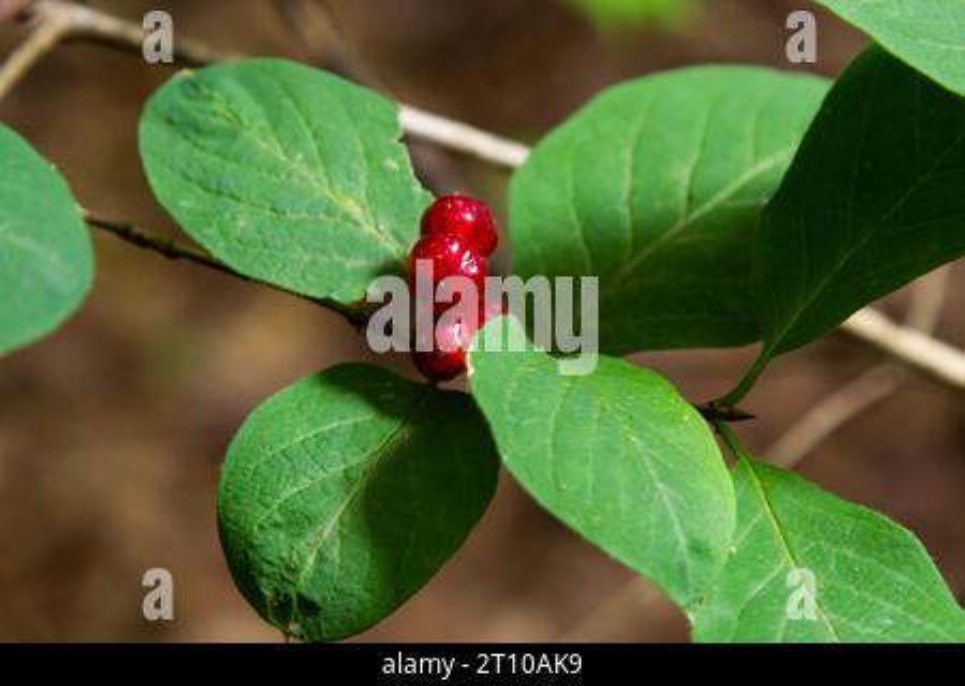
Side to side, the width of the green leaf at pixel [663, 200] is about 3.5 centimeters.
The distance from the camera to the stem at pixel [209, 262] is 23.5 centimeters.
Along the camera's viewing axis, the green leaf at pixel [663, 200] is 25.9 centimeters out.
